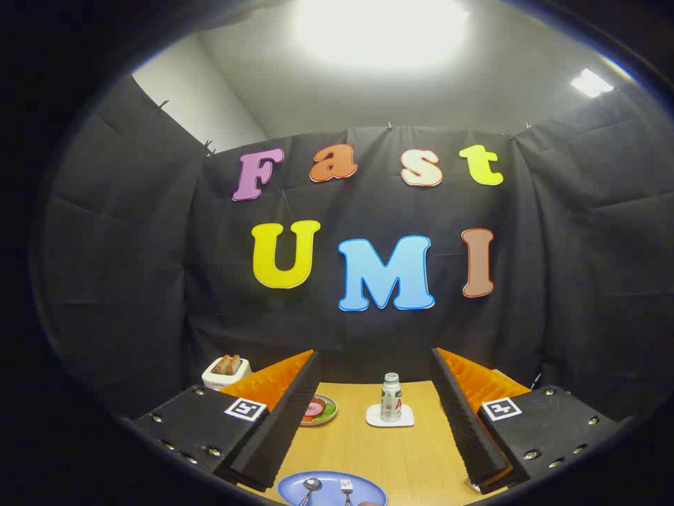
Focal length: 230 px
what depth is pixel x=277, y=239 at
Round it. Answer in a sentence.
Pixel x=277, y=239 has a depth from the camera of 92 cm.
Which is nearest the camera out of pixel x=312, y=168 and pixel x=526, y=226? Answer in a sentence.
Of the two, pixel x=312, y=168 and pixel x=526, y=226, the one nearest the camera is pixel x=526, y=226.
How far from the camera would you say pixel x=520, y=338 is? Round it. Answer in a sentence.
The z-distance from the camera to pixel x=520, y=338 is 62 cm.
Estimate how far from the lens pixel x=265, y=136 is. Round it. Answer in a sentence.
By my estimate, pixel x=265, y=136 is 244 cm from the camera.
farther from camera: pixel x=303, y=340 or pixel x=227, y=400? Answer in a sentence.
As for pixel x=303, y=340 and pixel x=227, y=400, the farther away is pixel x=303, y=340.
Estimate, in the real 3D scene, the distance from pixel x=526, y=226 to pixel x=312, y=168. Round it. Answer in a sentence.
The straight-line distance between pixel x=526, y=226 and pixel x=312, y=168 is 93 cm.
